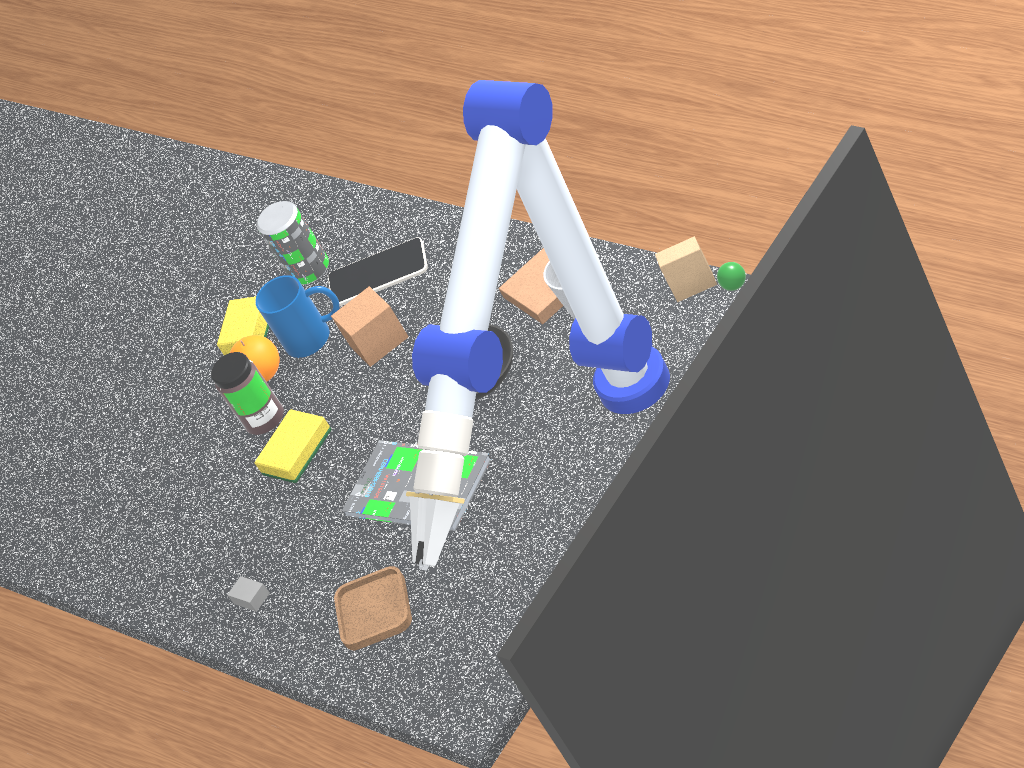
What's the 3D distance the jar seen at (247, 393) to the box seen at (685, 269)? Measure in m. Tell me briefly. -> Approximately 0.65 meters.
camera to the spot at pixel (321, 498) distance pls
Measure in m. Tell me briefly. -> The camera is 4.06 meters from the spot at pixel (321, 498).
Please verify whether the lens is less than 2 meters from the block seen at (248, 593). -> no
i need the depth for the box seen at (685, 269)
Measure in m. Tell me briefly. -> Approximately 4.00 meters.
